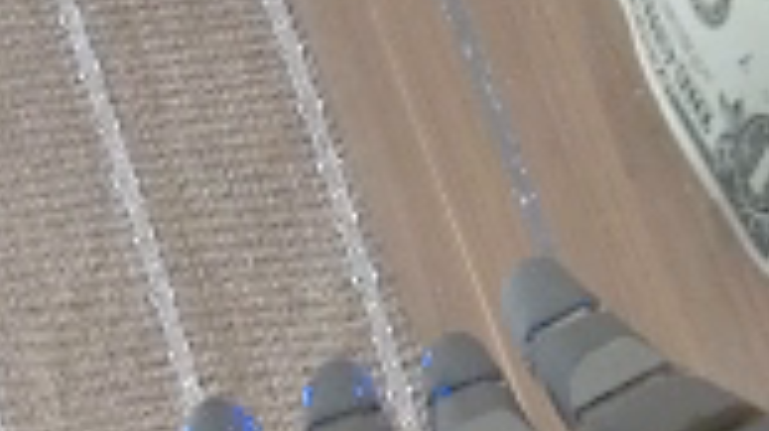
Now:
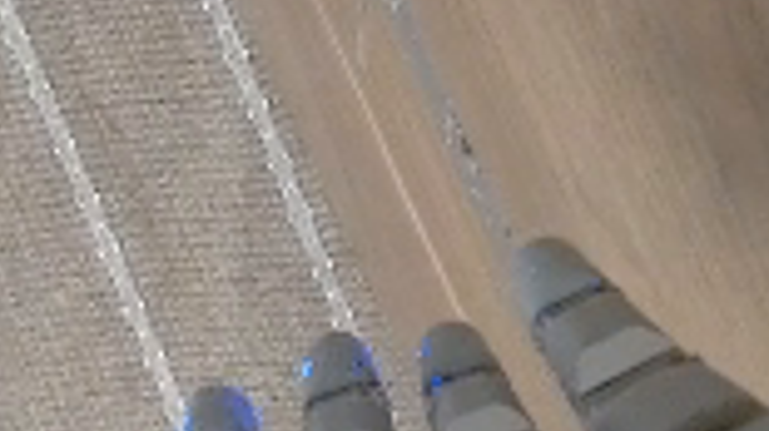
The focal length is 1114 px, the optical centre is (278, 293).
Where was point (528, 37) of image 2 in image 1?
[686, 263]
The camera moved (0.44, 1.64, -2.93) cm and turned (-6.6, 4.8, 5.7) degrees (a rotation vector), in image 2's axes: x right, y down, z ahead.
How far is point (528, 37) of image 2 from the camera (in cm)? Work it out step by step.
Same point in image 1: (686, 263)
Lens distortion: small, but non-square pixels can throw off triangulation
Estimated depth ≈ 27.5 cm
